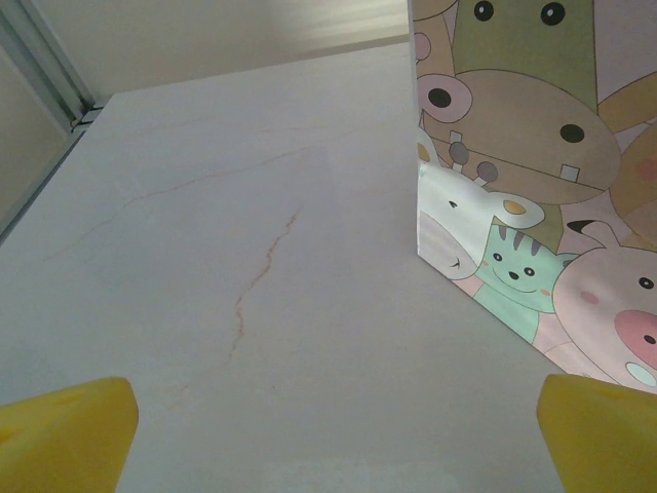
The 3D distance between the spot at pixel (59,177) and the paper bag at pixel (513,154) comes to 33.5 centimeters.
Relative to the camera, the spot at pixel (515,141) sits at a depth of 12.1 centimeters.
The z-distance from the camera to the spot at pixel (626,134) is 9.5 centimeters.
